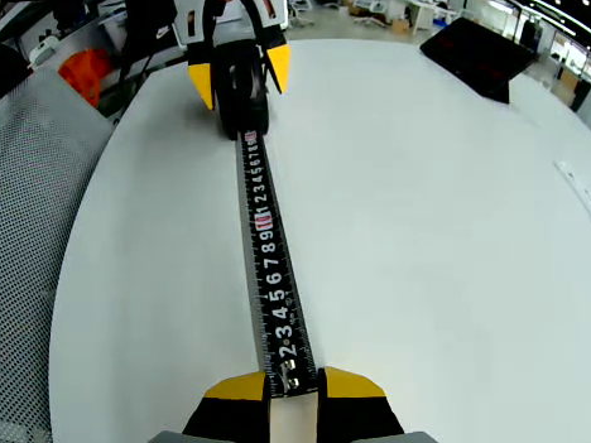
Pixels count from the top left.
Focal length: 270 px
Question: Can I get the width of the black tape measure?
Answer: 2.6cm.

Question: Let me know the depth of the black tape measure.
Answer: 11.5cm.

